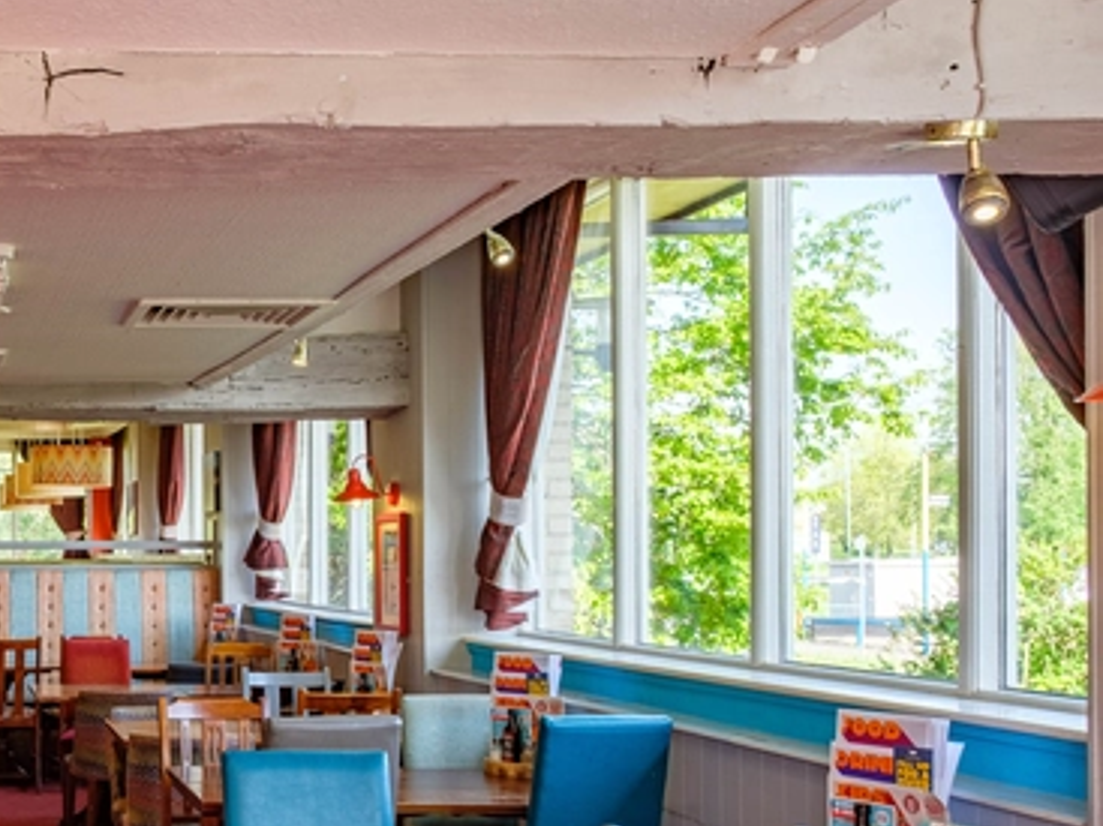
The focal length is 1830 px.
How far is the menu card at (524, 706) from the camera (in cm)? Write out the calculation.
Endpoints: (524, 650), (522, 765)
Real size ≈ 39.6 cm
Size in pixels = √((524 - 522)² + (765 - 650)²) = 115 px
Depth = focal length × real size / size in pixels = 1830 × 39.6 / 115 = 630.2 cm
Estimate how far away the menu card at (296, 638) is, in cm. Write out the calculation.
Endpoints: (299, 613), (299, 671)
Real size ≈ 34.1 cm
Size in pixels = 671 - 613 = 58 px
Depth = focal length × real size / size in pixels = 1830 × 34.1 / 58 = 1075.9 cm
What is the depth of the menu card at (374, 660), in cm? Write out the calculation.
Endpoints: (373, 628), (373, 692)
Real size ≈ 29.6 cm
Size in pixels = 692 - 628 = 64 px
Depth = focal length × real size / size in pixels = 1830 × 29.6 / 64 = 846.4 cm
